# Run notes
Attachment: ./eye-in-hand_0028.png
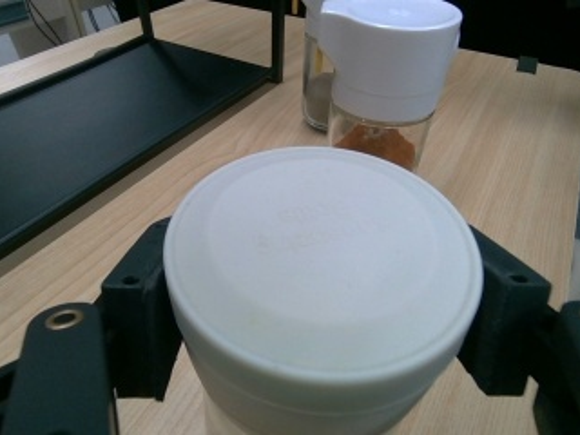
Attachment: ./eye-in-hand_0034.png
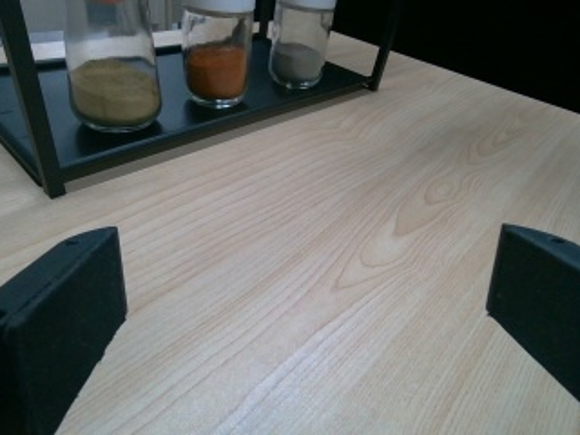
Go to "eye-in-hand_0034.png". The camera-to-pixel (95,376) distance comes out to fifteen centimetres.
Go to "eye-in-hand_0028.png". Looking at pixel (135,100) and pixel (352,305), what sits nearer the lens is pixel (352,305).
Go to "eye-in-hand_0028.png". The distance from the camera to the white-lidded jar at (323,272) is seven centimetres.
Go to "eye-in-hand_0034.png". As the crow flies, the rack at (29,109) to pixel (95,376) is fifteen centimetres.
